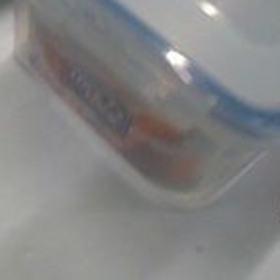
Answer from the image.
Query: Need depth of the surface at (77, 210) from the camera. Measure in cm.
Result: Maybe 15.7 centimeters.
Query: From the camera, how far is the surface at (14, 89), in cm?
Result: Approximately 18.1 centimeters.
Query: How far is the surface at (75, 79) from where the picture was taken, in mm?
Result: I'd estimate 163 millimeters.
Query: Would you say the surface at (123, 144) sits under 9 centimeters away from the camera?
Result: no
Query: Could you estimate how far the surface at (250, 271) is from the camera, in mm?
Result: It's roughly 163 millimeters from the lens.
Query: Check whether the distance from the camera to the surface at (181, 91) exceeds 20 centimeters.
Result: no
